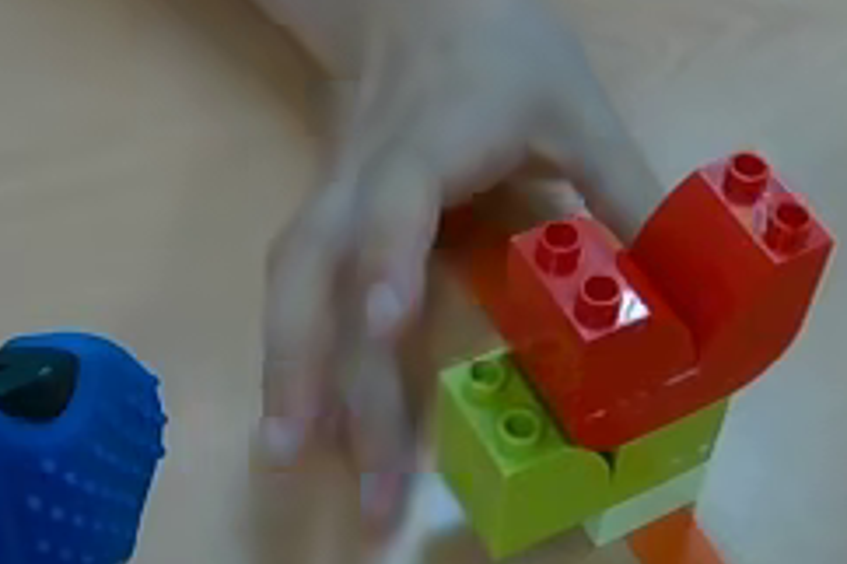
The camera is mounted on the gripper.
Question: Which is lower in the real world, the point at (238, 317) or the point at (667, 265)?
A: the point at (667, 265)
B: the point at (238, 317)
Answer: B

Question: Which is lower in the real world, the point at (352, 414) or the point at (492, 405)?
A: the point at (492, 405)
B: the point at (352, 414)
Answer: B

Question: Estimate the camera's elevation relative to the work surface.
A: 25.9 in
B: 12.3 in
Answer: B

